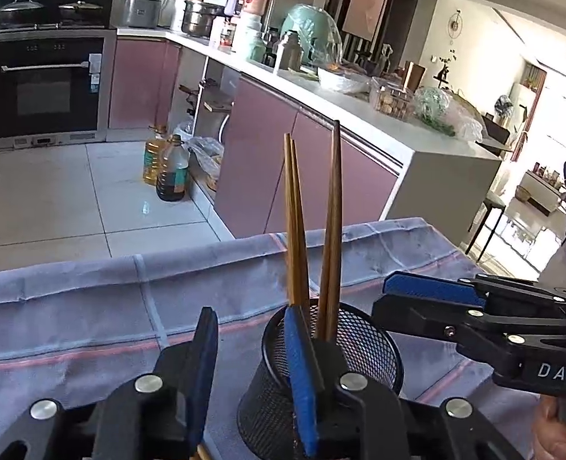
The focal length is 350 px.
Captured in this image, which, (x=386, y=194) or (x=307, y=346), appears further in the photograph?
(x=386, y=194)

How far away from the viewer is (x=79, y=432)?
61 millimetres

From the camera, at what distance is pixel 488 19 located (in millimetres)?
4042

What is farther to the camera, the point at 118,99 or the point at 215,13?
the point at 118,99

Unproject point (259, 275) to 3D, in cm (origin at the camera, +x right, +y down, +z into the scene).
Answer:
(-2.4, 4.8, 36.3)

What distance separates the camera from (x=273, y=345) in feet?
0.622

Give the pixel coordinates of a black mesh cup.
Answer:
[361, 355]

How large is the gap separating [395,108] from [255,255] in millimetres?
800

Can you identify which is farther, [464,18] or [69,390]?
[464,18]

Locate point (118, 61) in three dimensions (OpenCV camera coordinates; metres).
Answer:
(-1.004, -1.059, 1.842)

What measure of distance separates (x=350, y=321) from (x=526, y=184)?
501.1cm

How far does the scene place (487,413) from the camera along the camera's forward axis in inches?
10.98

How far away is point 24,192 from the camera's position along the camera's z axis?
1.462 metres

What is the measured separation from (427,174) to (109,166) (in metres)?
1.790

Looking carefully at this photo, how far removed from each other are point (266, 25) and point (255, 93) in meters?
0.671

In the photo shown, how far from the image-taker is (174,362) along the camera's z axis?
91mm

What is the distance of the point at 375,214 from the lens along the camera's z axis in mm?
825

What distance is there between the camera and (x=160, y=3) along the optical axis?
6.269ft
